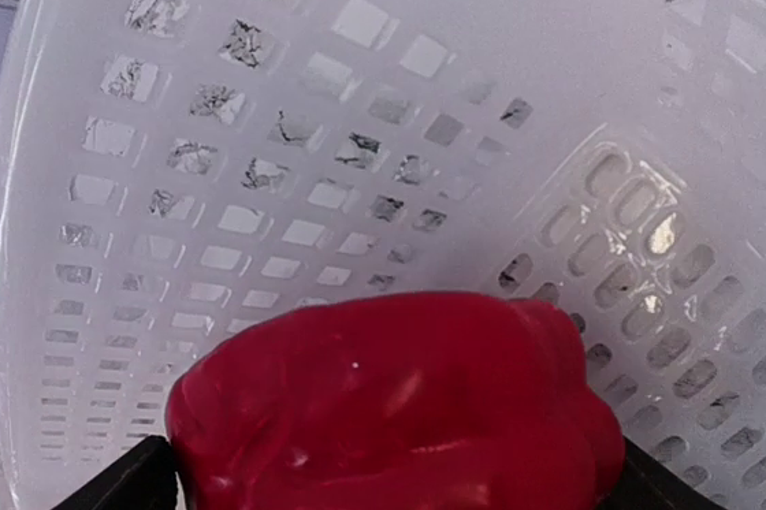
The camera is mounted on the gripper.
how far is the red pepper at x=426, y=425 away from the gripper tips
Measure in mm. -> Something like 40 millimetres.
